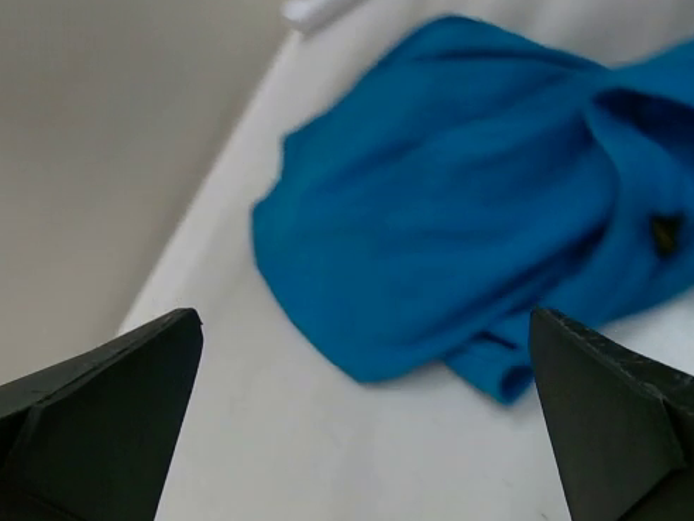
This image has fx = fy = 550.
Operator: So which is further, the spot at pixel (564, 405) or the spot at pixel (526, 357)?
Robot: the spot at pixel (526, 357)
Operator: Find the distance between the spot at pixel (45, 483) and the spot at pixel (526, 357).
Robot: roughly 0.190m
Operator: What's the camera's distance to the spot at pixel (157, 165)?
Robot: roughly 0.629m
Operator: What's the distance from my viewpoint to the spot at pixel (526, 31)?
Robot: roughly 0.347m
